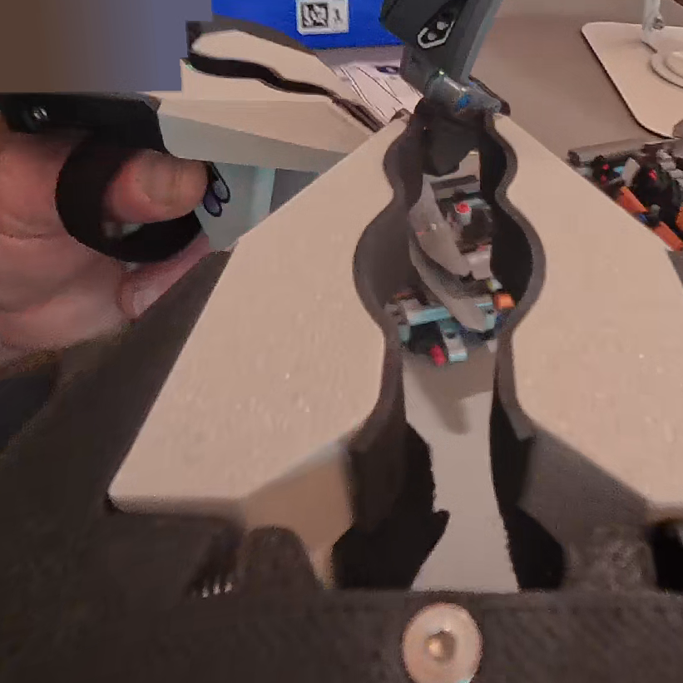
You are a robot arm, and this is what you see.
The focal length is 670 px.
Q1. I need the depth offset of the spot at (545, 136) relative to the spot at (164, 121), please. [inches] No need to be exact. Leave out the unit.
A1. 11

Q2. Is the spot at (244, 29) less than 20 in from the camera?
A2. yes

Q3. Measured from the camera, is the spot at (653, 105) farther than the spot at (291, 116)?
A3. yes

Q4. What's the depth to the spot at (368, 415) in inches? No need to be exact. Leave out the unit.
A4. 3

